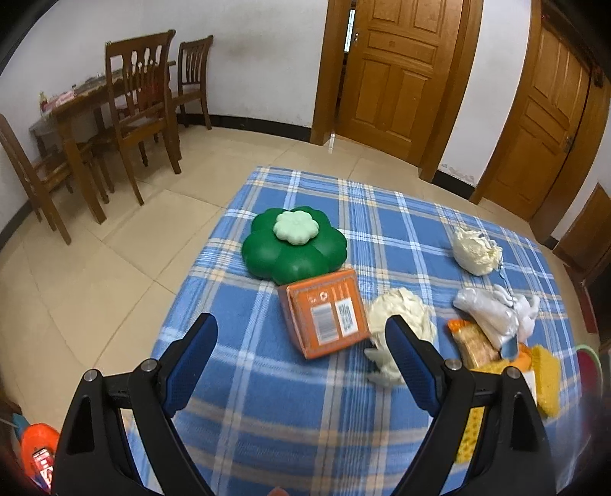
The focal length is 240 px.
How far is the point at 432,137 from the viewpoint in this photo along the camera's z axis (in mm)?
1364

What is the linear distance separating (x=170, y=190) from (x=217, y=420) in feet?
4.559

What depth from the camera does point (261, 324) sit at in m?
0.175

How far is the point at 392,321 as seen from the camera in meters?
0.100

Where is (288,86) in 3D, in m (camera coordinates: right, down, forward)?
(-0.103, -1.233, 1.421)

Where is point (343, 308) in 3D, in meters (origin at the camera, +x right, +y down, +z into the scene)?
(0.023, 0.032, 0.131)

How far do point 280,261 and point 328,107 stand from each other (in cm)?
174.5

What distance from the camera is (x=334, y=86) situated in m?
1.432

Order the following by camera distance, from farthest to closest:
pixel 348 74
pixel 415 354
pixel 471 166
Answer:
pixel 348 74, pixel 471 166, pixel 415 354

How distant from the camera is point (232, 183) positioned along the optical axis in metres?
1.274

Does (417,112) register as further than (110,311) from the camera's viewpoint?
Yes

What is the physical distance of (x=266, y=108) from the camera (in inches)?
63.48

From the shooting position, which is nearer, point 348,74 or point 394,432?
point 394,432

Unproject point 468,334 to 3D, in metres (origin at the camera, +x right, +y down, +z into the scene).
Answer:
(0.147, 0.073, 0.161)

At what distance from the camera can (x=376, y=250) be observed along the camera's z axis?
23.9 centimetres

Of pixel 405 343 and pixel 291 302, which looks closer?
pixel 405 343

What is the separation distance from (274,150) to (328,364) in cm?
166.5

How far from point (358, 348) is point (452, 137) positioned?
166.1cm

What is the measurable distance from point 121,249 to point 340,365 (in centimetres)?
116.4

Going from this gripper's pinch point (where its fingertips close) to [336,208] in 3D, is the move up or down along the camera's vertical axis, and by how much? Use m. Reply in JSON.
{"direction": "up", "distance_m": 0.087}

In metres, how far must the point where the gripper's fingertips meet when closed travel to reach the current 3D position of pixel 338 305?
0.021

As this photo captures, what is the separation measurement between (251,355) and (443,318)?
0.175 m

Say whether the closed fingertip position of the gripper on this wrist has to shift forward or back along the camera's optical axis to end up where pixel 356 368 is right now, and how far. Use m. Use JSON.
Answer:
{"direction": "forward", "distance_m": 0.027}

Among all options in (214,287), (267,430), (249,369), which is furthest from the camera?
(214,287)

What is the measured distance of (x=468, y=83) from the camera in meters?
0.895

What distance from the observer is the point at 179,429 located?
0.365 ft

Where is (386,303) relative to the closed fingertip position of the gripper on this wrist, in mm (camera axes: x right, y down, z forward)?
(55, -1, 14)
